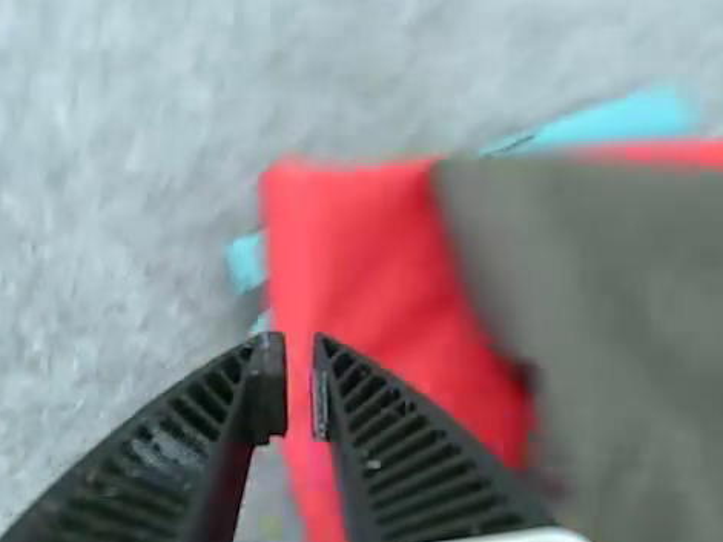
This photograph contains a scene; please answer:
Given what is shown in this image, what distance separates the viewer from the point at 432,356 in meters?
0.188

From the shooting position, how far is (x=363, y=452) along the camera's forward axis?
9.9 centimetres

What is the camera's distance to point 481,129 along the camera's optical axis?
241 millimetres

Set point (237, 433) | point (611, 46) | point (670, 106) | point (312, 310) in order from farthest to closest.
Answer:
point (611, 46)
point (670, 106)
point (312, 310)
point (237, 433)

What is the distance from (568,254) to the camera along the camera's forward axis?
18.8 centimetres

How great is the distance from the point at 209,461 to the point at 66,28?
0.150 metres

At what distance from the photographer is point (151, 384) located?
7.27 inches

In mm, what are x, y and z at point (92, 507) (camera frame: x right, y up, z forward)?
(-33, -29, 85)

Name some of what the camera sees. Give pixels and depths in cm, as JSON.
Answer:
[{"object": "red shirt", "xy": [347, 275], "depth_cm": 18.0}]

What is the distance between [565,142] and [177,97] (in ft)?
0.405

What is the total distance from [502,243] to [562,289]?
1.9cm

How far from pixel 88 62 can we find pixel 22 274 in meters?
0.063

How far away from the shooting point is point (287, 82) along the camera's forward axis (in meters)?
0.216

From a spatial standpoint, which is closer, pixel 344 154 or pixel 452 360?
pixel 452 360

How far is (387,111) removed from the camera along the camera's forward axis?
22.8cm

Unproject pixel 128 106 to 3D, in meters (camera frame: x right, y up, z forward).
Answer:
(-0.067, 0.047, 0.195)

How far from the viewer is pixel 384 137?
0.740ft

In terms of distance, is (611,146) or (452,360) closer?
(452,360)
